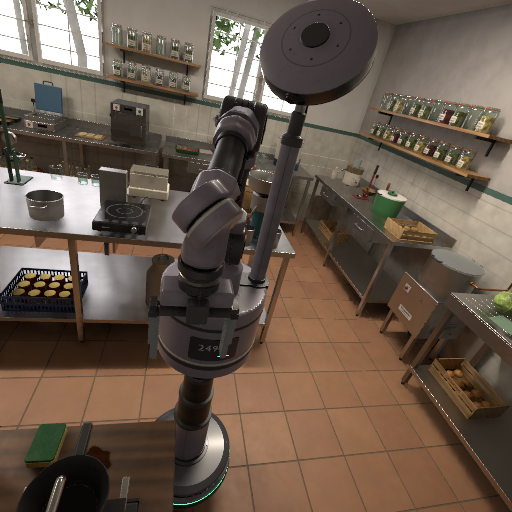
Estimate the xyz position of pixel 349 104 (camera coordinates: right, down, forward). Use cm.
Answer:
(128.6, -208.3, 420.7)

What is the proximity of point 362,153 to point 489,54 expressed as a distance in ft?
5.856

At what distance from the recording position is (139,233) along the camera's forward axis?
5.929 feet

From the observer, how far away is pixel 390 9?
3.296 metres

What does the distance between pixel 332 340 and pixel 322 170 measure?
111.73 inches

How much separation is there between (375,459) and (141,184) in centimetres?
237.5

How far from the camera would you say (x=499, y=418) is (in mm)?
2075

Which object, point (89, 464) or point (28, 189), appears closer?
point (89, 464)

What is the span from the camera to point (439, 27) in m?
3.148

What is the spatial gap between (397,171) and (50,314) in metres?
3.656

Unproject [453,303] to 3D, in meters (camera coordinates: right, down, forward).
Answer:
(1.294, 0.311, 2.005)

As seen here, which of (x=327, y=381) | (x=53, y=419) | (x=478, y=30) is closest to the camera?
(x=53, y=419)

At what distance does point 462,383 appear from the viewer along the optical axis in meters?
2.217

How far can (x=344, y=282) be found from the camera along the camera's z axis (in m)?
3.601

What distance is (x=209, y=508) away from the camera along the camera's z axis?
1483 mm

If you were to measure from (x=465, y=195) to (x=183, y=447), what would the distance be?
291.0 cm

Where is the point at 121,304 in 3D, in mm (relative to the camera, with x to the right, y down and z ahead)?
(-979, 353, 2227)

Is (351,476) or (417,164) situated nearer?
(351,476)

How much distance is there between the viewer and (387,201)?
9.960ft

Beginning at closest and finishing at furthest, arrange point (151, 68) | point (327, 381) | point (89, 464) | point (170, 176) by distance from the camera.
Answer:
point (89, 464), point (327, 381), point (151, 68), point (170, 176)

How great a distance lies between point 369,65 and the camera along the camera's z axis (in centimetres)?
67.7

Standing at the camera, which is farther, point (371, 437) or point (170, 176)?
point (170, 176)

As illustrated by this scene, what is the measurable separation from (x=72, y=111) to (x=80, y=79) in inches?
14.88
